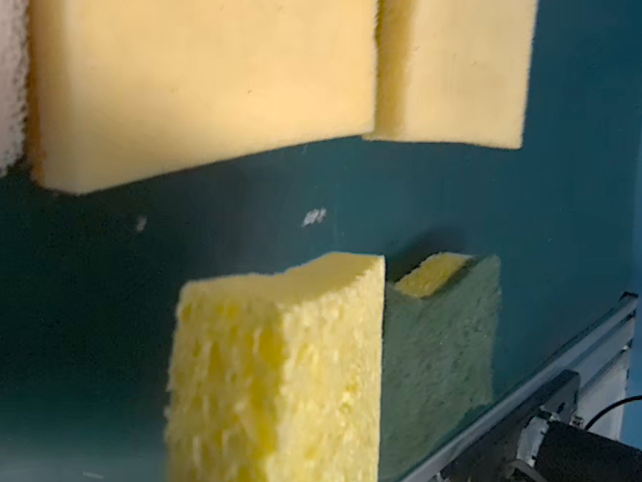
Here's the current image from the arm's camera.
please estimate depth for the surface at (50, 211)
~14.3 centimeters

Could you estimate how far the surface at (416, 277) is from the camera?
~28.8 centimeters

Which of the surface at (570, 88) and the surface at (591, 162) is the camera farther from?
the surface at (591, 162)

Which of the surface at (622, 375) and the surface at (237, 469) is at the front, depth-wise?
the surface at (237, 469)

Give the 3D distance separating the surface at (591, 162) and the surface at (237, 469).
~46.0 centimeters

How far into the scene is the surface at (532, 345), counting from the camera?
~44.7 centimeters

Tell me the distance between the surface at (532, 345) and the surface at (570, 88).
~15.4 centimeters

